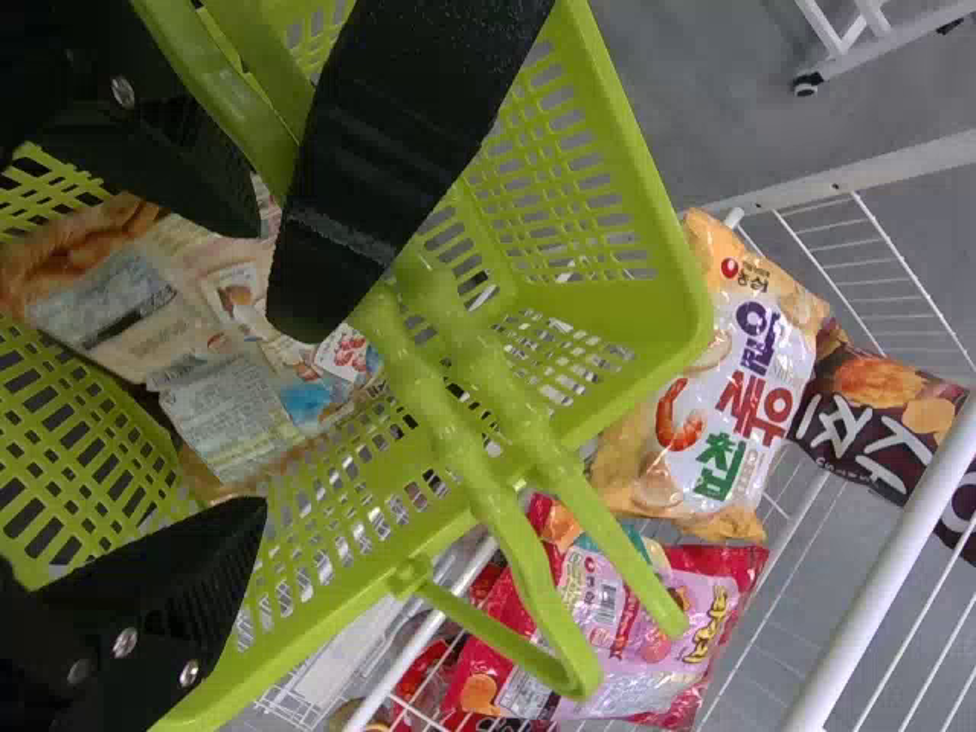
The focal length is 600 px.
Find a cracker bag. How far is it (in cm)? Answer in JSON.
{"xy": [687, 458], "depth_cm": 49.6}
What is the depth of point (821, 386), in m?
0.610
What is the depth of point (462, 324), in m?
0.135
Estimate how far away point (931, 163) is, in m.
0.472
